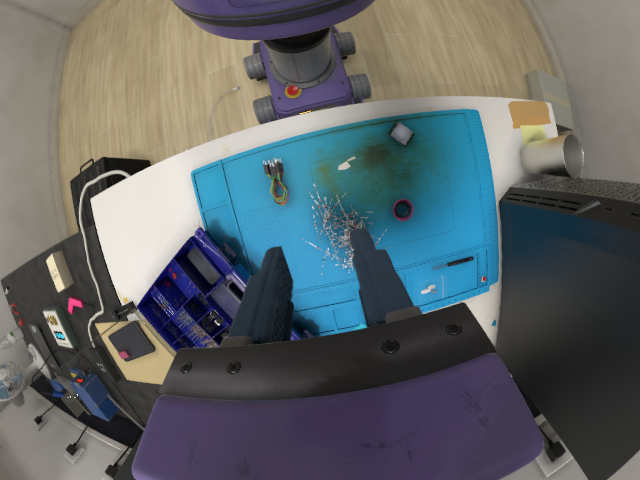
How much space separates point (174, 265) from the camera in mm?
334

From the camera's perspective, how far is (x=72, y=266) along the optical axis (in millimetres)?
373

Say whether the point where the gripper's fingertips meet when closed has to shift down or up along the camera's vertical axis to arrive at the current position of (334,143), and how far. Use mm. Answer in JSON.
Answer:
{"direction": "up", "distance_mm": 139}

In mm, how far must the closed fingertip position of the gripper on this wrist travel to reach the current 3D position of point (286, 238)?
190

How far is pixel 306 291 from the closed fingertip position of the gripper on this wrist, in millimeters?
209

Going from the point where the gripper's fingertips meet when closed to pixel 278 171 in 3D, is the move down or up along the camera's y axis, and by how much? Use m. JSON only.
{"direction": "up", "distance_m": 0.099}

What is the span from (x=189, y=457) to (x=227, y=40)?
1440 mm

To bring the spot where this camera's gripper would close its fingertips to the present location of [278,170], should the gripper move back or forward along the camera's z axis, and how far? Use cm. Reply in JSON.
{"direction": "forward", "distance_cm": 14.9}

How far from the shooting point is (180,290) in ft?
1.18

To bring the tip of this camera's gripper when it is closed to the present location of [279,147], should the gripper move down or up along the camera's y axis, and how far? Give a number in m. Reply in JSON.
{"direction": "up", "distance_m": 0.135}

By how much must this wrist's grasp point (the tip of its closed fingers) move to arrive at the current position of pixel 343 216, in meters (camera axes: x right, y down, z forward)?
(0.031, -0.042, 0.171)

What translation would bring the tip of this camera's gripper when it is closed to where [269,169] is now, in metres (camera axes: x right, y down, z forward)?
(-0.068, -0.105, 0.160)

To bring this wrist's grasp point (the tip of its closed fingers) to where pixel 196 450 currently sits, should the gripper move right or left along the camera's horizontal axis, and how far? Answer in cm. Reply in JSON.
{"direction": "left", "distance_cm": 2.8}

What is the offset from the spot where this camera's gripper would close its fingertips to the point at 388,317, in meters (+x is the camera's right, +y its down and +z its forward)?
(0.022, 0.015, -0.077)

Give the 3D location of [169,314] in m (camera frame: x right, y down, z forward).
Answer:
(-0.275, 0.136, 0.375)

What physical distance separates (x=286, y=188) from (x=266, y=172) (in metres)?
0.03

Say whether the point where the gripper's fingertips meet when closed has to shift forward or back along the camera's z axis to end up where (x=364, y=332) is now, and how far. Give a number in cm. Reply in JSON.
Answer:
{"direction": "back", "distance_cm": 9.0}

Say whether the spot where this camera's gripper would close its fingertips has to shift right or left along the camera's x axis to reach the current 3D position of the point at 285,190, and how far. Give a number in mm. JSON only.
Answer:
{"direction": "left", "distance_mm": 45}

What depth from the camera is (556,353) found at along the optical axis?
0.641 feet

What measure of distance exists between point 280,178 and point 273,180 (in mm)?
11
